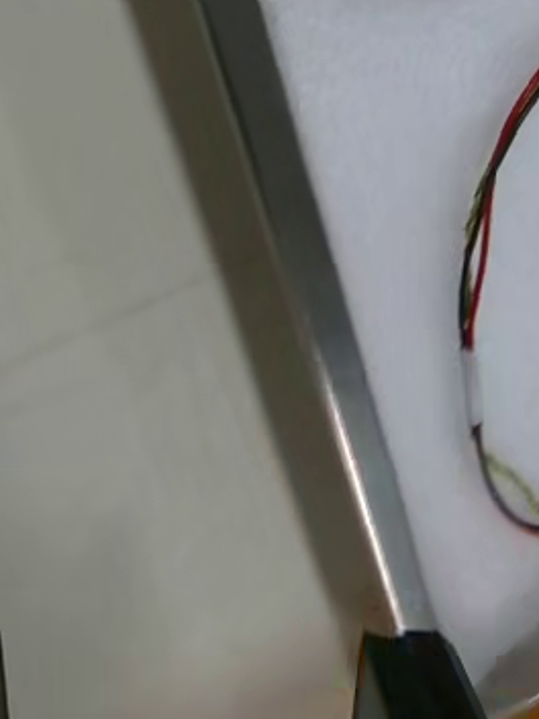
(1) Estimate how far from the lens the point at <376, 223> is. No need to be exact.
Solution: Approximately 22 cm
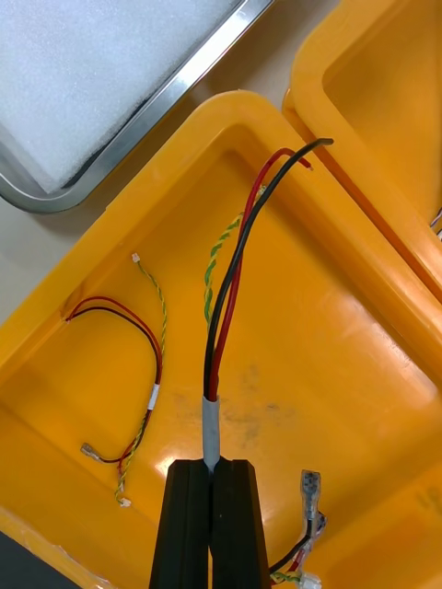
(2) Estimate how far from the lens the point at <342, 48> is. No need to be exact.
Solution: Approximately 16 cm
